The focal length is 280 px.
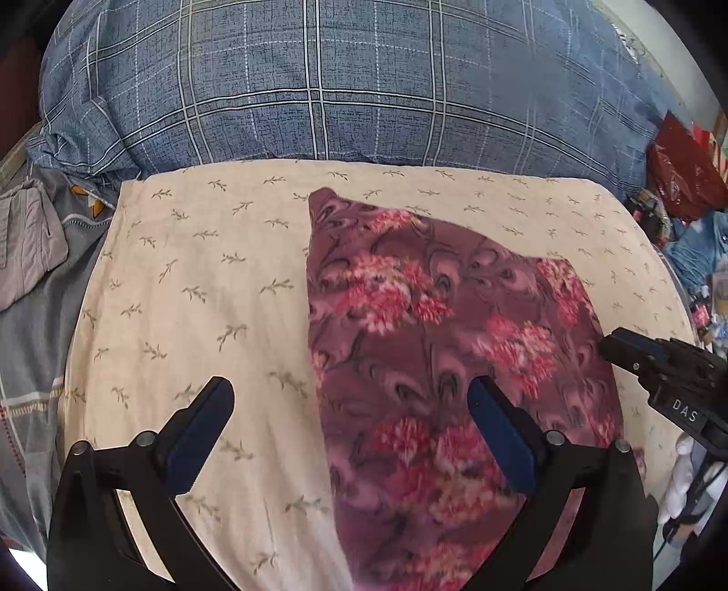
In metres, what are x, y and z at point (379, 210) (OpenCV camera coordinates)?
(0.016, -0.053, 0.163)

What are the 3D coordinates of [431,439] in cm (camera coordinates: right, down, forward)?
(3.5, 6.3, 11.2)

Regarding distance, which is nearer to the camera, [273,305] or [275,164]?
[273,305]

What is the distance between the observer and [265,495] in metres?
0.125

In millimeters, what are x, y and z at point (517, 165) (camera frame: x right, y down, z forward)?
(273, -222, 372)

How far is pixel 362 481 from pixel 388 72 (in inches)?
15.45

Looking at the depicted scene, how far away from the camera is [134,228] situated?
0.218m

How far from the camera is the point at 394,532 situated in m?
0.091

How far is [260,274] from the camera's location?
0.670 feet

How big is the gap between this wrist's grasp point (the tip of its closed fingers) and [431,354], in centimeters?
3.9

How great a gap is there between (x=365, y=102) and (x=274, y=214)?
193 millimetres

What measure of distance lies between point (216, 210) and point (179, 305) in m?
0.107

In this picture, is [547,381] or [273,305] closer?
[547,381]

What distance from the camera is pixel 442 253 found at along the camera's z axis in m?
0.162

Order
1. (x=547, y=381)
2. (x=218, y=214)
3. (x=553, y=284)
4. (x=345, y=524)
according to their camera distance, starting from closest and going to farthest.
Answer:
(x=345, y=524), (x=547, y=381), (x=553, y=284), (x=218, y=214)

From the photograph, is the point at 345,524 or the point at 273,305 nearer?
the point at 345,524

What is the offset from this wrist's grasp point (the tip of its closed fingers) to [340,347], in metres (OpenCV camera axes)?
(-0.006, -0.011, 0.004)

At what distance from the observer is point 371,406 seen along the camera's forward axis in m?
0.117

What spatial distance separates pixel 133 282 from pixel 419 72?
1.294 feet

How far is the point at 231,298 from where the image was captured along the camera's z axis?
0.627ft

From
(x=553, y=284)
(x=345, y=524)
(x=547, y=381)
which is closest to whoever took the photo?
(x=345, y=524)

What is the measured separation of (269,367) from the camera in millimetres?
166

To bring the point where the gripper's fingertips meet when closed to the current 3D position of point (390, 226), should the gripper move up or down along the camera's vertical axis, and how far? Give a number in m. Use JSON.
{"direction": "up", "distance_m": 0.077}

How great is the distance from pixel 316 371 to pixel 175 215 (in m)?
0.222

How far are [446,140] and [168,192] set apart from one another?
0.368 metres

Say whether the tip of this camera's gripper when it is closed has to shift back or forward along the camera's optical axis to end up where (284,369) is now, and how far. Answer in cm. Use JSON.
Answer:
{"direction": "forward", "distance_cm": 3.5}

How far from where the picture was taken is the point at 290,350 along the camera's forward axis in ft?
0.566
